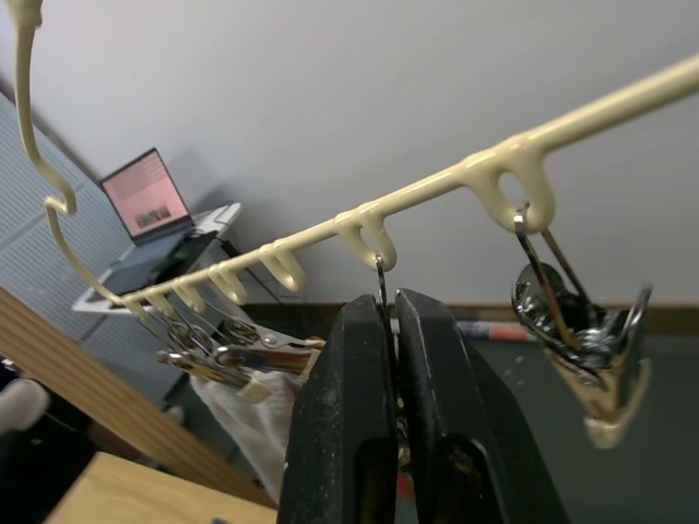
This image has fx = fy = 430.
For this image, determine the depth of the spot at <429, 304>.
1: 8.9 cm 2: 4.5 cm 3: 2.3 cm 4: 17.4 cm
1
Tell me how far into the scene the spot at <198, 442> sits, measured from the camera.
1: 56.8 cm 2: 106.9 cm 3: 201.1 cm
1
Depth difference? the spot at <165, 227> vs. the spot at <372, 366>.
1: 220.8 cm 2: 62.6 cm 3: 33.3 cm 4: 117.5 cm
4
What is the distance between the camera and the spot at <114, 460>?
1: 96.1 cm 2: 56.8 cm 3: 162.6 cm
2
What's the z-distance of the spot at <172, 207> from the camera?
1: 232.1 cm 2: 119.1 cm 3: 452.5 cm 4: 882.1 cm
2
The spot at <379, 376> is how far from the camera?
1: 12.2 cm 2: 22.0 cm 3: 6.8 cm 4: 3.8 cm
3
